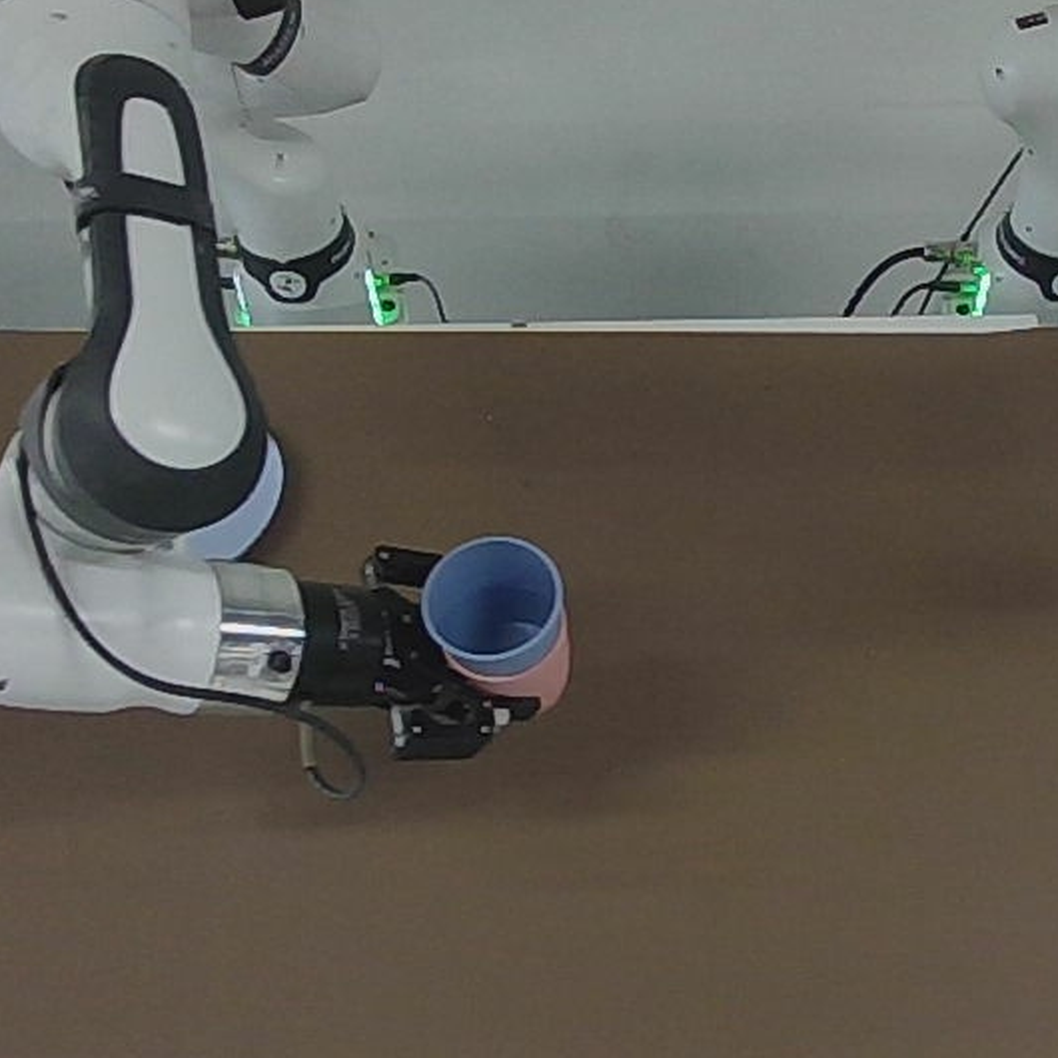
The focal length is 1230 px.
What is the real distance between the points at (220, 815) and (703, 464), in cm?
51.5
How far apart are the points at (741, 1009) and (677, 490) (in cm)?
47.1
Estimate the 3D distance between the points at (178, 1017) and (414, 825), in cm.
20.3
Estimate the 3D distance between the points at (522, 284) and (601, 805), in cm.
125.5
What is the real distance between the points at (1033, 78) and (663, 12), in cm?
68.0
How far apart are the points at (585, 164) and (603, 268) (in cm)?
19.5
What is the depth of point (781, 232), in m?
1.936
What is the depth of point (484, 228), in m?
1.903
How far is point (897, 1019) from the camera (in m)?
0.858
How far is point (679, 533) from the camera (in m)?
1.102
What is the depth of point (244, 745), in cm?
96.9
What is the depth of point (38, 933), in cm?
88.2
